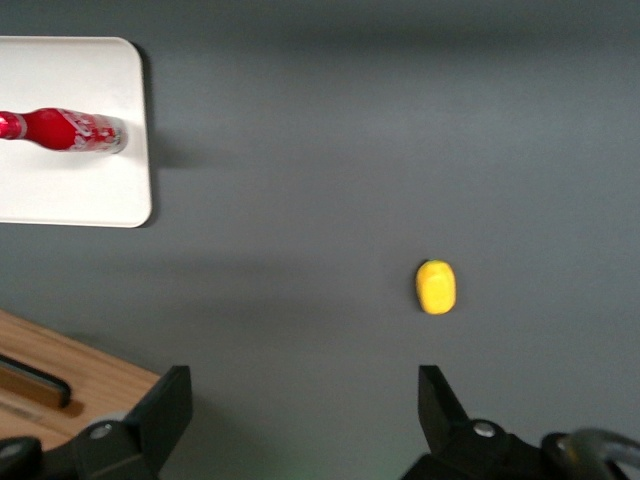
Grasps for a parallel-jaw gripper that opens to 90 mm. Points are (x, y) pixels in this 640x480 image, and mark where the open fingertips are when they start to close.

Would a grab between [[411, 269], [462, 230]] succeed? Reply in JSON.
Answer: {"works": false, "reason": "slips"}

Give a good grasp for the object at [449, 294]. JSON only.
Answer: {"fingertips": [[408, 285], [458, 282]]}

